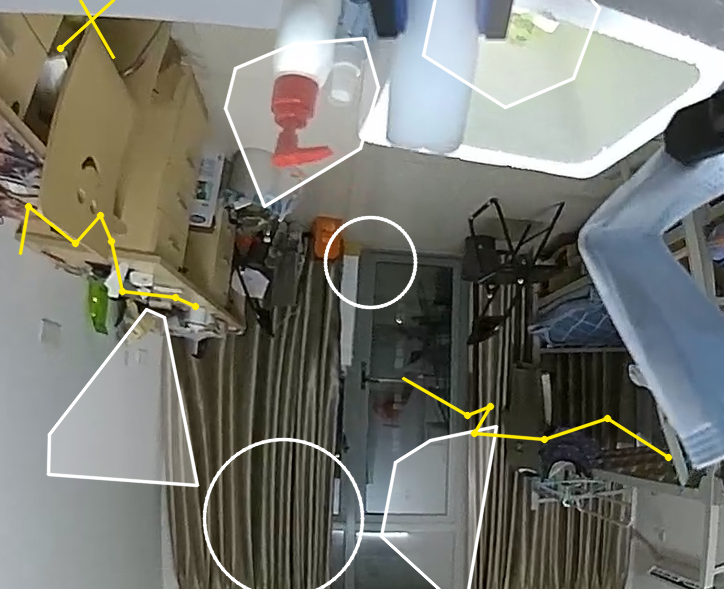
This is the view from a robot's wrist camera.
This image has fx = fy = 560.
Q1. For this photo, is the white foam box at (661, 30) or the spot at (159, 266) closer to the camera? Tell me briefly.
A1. The white foam box at (661, 30), by the look of it.

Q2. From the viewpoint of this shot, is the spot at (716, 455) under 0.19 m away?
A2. yep

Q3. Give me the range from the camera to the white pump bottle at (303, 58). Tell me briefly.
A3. Approximately 0.3 m.

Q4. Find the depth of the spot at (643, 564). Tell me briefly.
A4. 3.4 m, roughly.

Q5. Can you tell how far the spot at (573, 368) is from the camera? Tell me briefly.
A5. The camera is 3.8 m from the spot at (573, 368).

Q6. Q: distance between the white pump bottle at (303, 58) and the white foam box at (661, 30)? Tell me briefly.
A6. It comes to 0.2 m.

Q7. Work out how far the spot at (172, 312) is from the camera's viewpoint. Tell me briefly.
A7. Maybe 2.8 m.

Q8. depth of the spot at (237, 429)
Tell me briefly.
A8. The spot at (237, 429) sits about 3.6 m away.

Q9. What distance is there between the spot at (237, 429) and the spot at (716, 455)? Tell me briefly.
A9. 3.7 m or so.

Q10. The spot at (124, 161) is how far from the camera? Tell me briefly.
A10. Roughly 1.3 m.

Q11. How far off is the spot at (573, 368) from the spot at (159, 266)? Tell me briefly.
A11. Just about 3.0 m.

